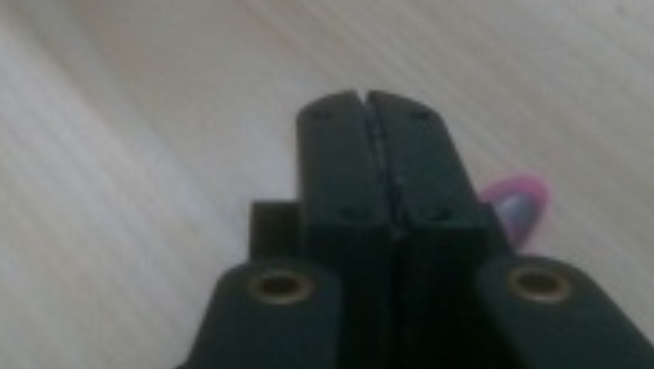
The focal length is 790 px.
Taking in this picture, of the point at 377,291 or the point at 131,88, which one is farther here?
the point at 131,88

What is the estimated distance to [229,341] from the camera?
0.211ft

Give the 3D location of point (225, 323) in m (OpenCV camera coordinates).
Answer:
(-0.009, 0.011, 0.067)

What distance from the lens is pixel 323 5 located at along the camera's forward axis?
154mm

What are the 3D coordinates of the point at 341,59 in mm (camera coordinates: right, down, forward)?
(3, -24, 150)

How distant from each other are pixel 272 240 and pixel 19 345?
2.51 inches

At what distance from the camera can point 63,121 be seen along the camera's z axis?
0.460 feet

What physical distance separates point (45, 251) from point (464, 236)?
0.082 m

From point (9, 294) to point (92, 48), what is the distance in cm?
4.7

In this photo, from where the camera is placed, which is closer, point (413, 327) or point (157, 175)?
point (413, 327)

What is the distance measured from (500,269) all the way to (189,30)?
0.093 m

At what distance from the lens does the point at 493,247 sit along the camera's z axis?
3.23 inches

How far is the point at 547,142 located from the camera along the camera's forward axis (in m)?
0.149

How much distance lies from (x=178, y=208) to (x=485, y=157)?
0.057 m

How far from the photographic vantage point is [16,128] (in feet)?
0.456

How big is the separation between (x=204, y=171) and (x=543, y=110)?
65 mm

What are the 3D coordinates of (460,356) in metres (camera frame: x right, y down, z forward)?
(0.013, 0.016, 0.079)

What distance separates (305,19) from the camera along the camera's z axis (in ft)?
0.500

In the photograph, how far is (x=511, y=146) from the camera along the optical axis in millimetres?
148

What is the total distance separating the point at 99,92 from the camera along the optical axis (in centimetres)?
14.3
